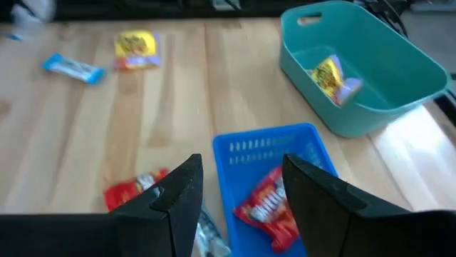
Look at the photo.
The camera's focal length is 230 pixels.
The correct sideways move for the gripper to avoid the red candy located at 263,211 is to the left.
The way the red candy located at 263,211 must go, vertically in the frame, to land at the blue basket located at 249,150 is up.
As viewed by the camera, the gripper fingers sit, relative to the blue basket located at 249,150, on the left.
